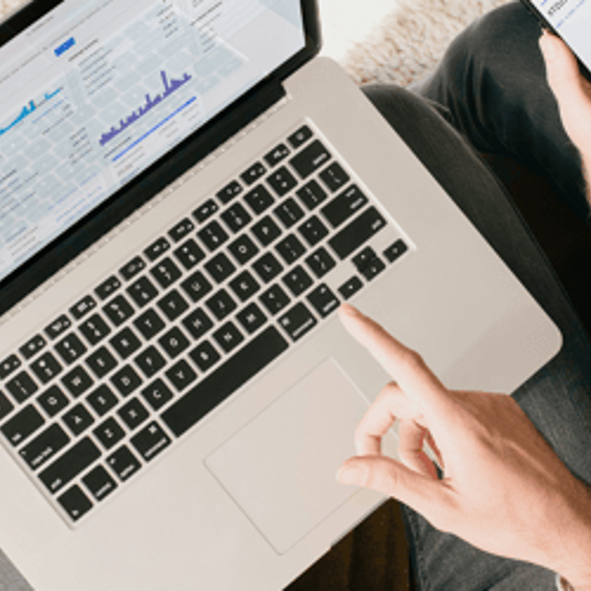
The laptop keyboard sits 541 millimetres from the camera.
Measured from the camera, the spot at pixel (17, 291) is 528 millimetres away.
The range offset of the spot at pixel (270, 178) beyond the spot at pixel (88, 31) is 87 millimetres.
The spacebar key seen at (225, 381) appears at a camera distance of 539 millimetres.
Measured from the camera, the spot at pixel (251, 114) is 551 millimetres away.
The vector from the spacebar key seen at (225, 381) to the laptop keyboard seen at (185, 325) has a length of 44 millimetres.
